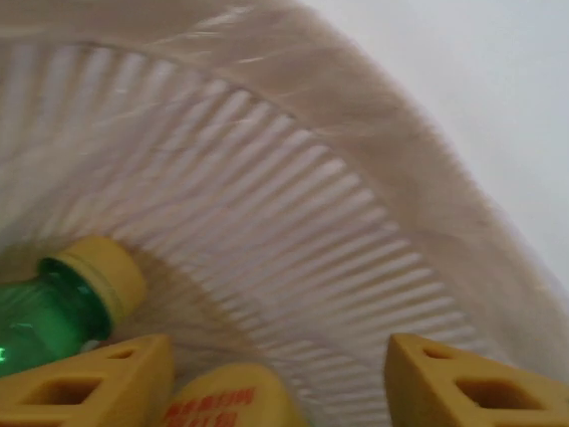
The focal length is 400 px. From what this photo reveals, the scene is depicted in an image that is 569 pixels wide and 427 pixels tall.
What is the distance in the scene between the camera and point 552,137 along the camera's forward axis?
27.2 centimetres

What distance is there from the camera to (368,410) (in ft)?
0.412

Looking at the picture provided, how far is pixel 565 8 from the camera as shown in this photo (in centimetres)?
22.9

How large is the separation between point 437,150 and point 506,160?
9.80 inches

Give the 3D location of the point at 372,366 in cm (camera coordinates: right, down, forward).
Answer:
(2.6, 4.5, 11.8)

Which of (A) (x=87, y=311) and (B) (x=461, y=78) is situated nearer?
(A) (x=87, y=311)

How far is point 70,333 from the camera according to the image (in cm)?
11.0

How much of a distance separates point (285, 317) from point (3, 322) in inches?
2.91

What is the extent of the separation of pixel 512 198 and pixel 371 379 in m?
0.250

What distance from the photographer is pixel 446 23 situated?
25.8 cm

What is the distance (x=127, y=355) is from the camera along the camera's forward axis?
0.264 ft

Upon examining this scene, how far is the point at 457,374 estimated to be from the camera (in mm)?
72

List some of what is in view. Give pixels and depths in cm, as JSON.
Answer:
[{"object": "yellow-capped bottle", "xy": [26, 324], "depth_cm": 9.9}]

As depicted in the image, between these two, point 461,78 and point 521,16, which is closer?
point 521,16

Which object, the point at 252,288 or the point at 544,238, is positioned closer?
the point at 252,288

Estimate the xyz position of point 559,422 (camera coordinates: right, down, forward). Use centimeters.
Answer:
(4.0, 3.1, 5.9)

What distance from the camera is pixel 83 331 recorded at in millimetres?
115
